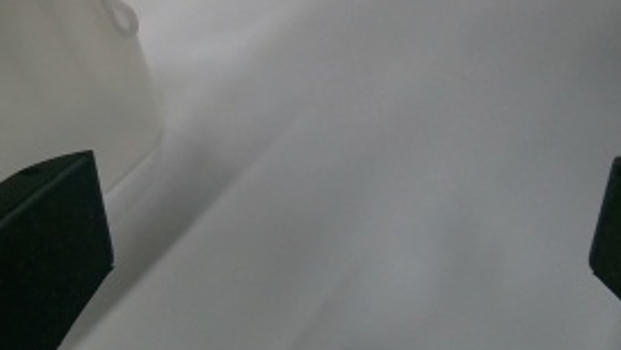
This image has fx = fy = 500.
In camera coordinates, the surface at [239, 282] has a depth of 162 mm.
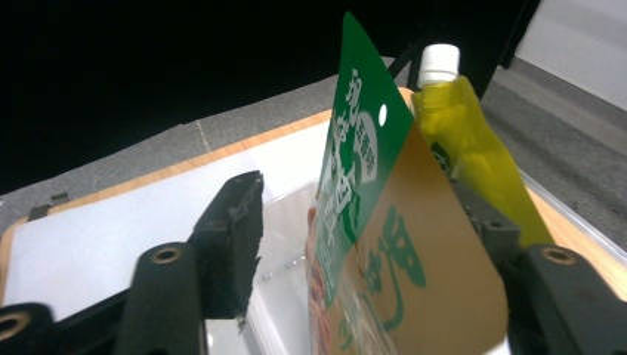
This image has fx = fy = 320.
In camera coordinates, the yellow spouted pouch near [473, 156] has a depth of 135 mm.
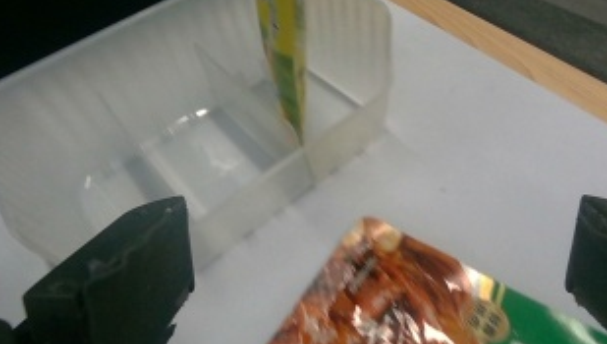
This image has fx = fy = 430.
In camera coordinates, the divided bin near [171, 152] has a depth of 345 mm.
